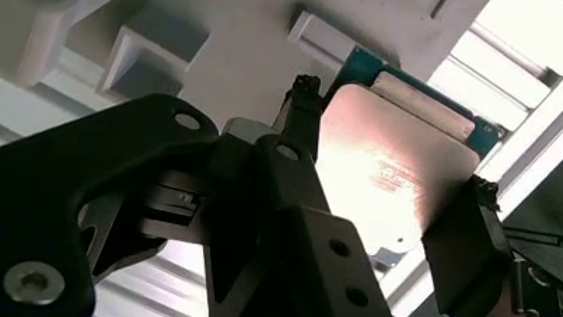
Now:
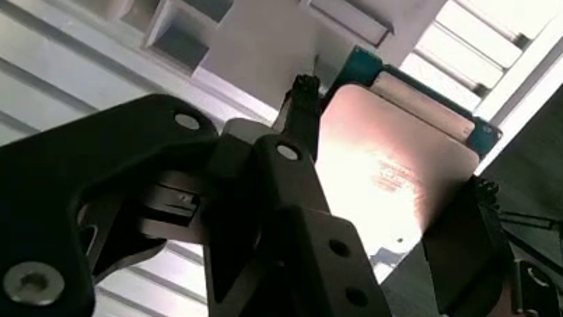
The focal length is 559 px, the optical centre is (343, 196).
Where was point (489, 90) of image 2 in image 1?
[511, 133]
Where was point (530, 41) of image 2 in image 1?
[560, 78]
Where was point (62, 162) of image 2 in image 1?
on the gripper
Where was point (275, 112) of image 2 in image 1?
hidden
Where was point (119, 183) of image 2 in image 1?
on the gripper
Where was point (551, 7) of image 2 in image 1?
out of view
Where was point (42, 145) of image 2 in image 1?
on the gripper
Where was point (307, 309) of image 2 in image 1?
on the gripper
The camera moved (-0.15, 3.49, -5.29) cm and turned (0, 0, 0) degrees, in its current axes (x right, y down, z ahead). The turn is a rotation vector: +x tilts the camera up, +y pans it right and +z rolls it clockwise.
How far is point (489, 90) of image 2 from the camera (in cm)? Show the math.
Match in image 1: (511, 133)
Lens distortion: small
Corrected for the turn = (511, 133) rotated by (0, 0, 0) degrees = (511, 133)
Disparity in y = 133 − 90 = 43 px
Pixels from centre = 133 − 196 = -63 px
Depth = (focal length × move down − pixels from centre × move ahead) / disparity = (559 × 3.49 − (-63) × (-5.29)) / 43 = (1950.91 − 333.27) / 43 = 1617.64 / 43 = 37.6 cm
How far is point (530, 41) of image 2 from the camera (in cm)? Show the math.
Match in image 1: (560, 78)
Lens distortion: small
Corrected for the turn = (560, 78) rotated by (0, 0, 0) degrees = (560, 78)
Disparity in y = 78 − 41 = 37 px
Pixels from centre = 78 − 196 = -118 px
Depth = (focal length × move down − pixels from centre × move ahead) / disparity = (559 × 3.49 − (-118) × (-5.29)) / 37 = (1950.91 − 624.22) / 37 = 1326.69 / 37 = 35.9 cm
